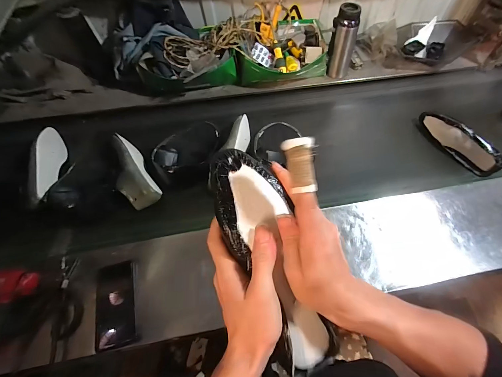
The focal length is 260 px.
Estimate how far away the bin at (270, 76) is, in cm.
96.0
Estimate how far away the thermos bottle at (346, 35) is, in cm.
90.1
